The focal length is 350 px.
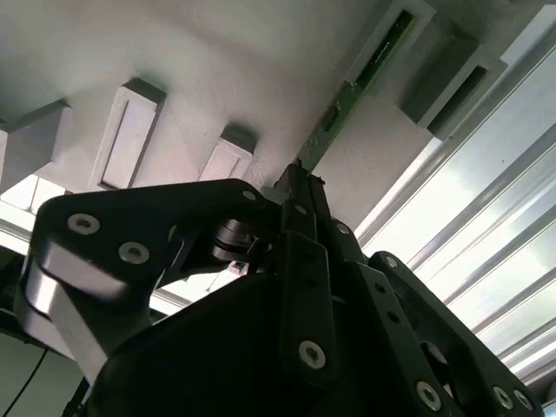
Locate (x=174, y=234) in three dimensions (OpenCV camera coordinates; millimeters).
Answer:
(-27, 8, 92)

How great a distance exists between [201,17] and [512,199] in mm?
185

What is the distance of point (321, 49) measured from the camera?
0.146 metres

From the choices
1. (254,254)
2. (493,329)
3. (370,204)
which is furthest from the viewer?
(493,329)

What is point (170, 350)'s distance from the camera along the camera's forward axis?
2.41 inches

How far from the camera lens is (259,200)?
4.68 inches

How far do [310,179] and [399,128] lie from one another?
0.049 m

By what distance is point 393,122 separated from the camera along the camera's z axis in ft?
0.529

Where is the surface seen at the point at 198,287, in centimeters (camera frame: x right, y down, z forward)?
(-5.3, 5.5, 23.3)

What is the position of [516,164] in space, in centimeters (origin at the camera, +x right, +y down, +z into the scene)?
(12.6, -2.2, 17.9)

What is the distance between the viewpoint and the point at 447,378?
9.3 centimetres

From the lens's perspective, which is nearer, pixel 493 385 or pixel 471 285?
pixel 493 385

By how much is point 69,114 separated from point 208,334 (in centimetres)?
14.5

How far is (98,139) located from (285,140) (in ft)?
0.303

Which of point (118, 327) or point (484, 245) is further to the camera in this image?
point (484, 245)

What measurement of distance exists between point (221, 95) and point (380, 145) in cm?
7.9

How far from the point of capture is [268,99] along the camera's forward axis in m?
0.157

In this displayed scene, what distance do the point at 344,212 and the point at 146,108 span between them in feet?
0.366

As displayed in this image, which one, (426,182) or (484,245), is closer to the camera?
(426,182)

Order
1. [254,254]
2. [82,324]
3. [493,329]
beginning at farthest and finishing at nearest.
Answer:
1. [493,329]
2. [254,254]
3. [82,324]

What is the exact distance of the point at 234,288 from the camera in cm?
8.3

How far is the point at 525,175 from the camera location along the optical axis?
18.2cm

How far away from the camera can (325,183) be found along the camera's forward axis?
7.06 inches
